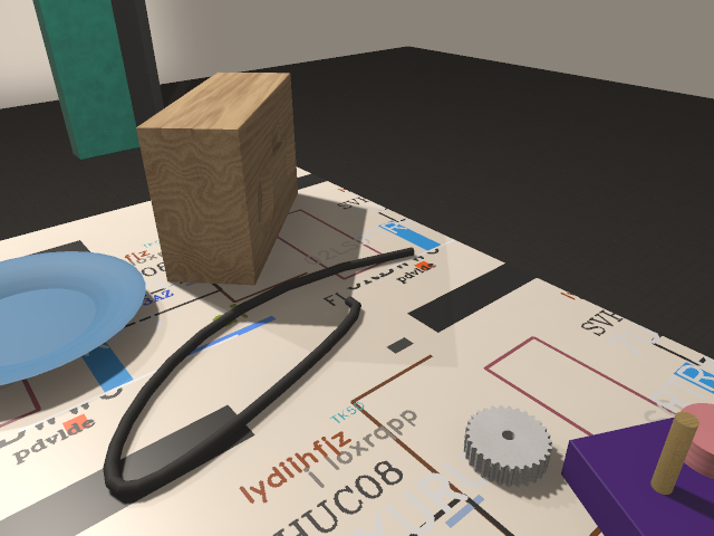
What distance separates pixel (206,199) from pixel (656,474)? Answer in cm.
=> ~28 cm
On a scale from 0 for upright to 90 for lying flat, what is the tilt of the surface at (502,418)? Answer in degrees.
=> ~90°
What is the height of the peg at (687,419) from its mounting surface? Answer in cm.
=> ~3 cm
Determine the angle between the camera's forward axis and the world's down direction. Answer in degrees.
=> ~60°
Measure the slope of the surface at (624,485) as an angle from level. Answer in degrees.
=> ~0°
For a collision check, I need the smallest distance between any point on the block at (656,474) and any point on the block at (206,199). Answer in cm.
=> ~22 cm
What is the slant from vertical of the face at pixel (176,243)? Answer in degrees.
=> ~0°
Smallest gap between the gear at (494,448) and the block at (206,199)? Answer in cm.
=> ~18 cm
